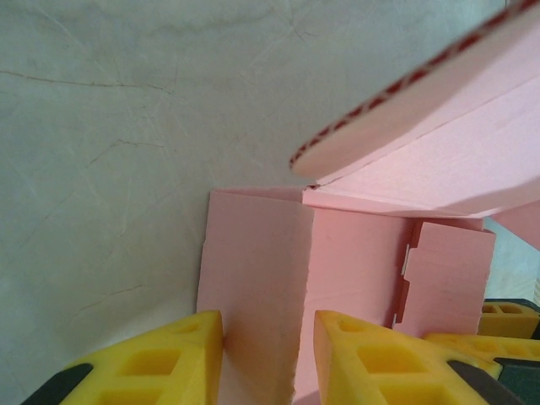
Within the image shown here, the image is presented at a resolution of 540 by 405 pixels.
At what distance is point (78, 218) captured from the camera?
8.3 cm

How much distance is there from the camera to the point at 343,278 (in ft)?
0.51

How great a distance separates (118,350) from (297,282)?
4.2 cm

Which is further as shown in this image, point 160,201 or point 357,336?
point 160,201

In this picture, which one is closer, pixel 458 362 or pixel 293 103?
pixel 458 362

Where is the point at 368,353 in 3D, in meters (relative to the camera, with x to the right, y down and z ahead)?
(0.022, 0.032, 0.070)

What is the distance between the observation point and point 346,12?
5.57 inches

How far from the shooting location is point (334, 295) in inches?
6.02

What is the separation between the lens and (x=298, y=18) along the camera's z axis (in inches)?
4.87

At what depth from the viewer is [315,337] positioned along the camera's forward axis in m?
0.09

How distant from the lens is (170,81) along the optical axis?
0.09 m

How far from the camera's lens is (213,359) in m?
0.08

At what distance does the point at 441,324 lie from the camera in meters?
0.18

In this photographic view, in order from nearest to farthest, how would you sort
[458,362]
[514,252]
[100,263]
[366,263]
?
[458,362] < [100,263] < [366,263] < [514,252]

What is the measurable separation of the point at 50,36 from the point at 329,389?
10.2 centimetres

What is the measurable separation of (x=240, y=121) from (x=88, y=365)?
0.266 ft

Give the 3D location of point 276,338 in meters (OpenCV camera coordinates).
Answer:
(0.003, 0.033, 0.082)

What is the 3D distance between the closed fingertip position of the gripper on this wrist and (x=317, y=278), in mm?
56

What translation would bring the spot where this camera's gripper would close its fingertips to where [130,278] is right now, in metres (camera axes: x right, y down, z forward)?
(-0.039, -0.014, 0.001)

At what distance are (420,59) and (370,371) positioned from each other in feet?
0.60

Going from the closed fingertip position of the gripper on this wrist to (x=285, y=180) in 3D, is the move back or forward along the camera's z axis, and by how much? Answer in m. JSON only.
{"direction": "forward", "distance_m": 0.037}

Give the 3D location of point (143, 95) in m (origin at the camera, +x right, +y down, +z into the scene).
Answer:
(-0.033, -0.029, 0.090)

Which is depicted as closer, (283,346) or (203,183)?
(283,346)

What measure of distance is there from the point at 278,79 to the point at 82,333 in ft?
0.33

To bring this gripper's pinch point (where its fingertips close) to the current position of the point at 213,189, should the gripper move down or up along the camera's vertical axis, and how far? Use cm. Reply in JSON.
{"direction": "up", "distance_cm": 4.0}

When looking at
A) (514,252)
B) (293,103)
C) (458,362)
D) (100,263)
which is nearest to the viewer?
(458,362)

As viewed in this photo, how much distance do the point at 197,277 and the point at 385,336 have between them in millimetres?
61
